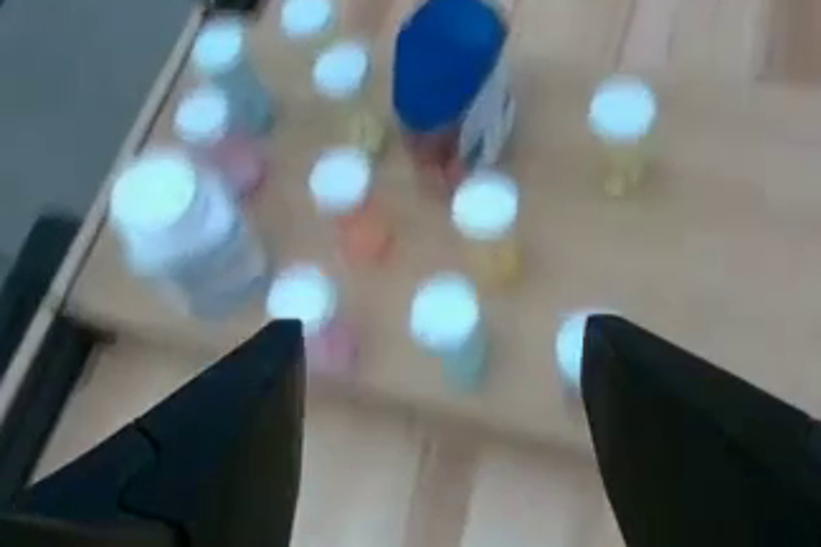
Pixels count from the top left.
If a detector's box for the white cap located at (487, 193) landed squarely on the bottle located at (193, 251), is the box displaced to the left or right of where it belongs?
left

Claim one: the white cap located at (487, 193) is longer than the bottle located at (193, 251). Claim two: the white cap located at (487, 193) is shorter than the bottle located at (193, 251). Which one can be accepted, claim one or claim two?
claim two

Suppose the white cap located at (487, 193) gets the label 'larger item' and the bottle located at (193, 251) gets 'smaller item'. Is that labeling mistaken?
yes

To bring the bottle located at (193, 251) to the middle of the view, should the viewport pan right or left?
left

